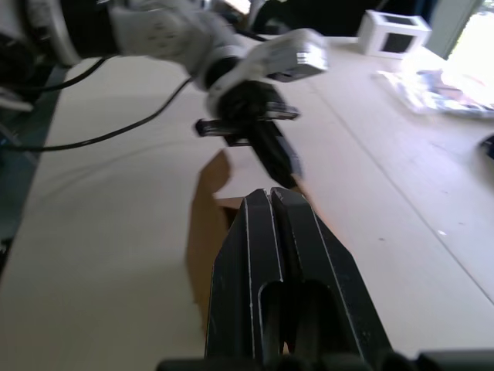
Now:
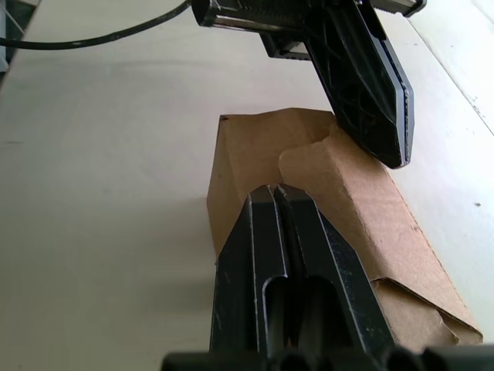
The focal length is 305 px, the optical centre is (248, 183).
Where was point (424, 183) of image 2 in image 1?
[346, 229]
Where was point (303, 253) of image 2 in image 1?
on the gripper
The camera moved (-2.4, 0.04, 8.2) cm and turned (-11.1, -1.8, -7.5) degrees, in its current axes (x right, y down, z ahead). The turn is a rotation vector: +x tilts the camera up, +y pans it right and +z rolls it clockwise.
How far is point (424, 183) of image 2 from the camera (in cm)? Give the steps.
Match in image 1: (346, 229)
Lens distortion: small
Without the rotation = (346, 229) rotated by (11.1, 1.8, 7.5) degrees = (352, 183)
Parallax in x = 352 - 424 = -72 px
Pixels from centre = 352 - 248 = 104 px
Depth = (focal length * move right - pixels from centre * move ahead) / parallax = (305 * (-2.4) - 104 * 8.2) / (-72) = (-732 - 852.8) / (-72) = -1584.8 / (-72) = 22.0 cm
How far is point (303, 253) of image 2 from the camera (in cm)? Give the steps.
Match in image 1: it moves with the camera, so can't triangulate
Depth by eye ≈ 6.4 cm
